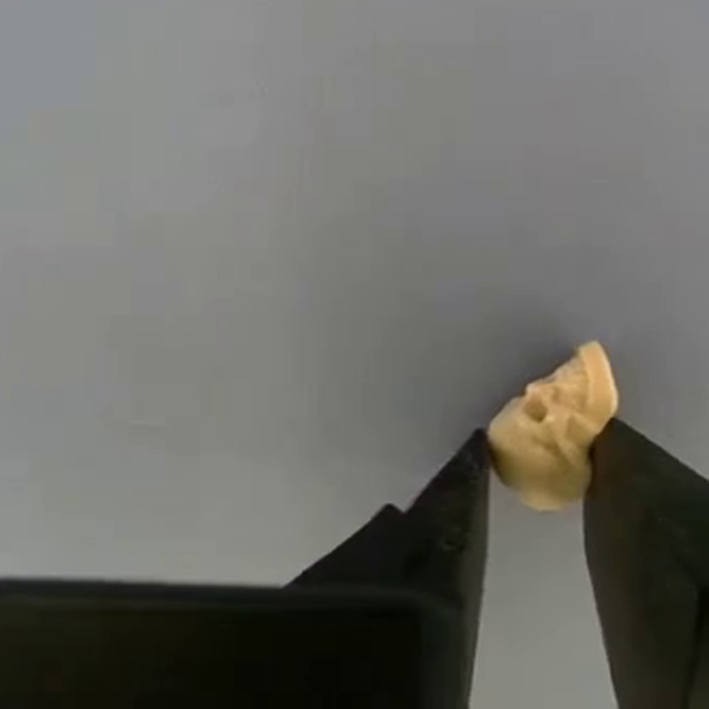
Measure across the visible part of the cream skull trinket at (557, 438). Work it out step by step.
Actual size ≈ 2.1 cm
Edges: (506, 485), (616, 386)
Size in the image = √((616 − 506)² + (485 − 386)²) = 148 px
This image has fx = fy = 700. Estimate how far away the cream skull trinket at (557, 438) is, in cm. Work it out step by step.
Depth = focal length × actual size ÷ size in the image = 700 × 2.1 ÷ 148 = 9.9 cm
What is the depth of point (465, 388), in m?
0.104
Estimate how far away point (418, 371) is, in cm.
10.3
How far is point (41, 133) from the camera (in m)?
0.092
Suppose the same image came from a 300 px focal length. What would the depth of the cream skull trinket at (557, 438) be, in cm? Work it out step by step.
Depth = focal length × actual size ÷ size in the image = 300 × 2.1 ÷ 148 = 4.3 cm
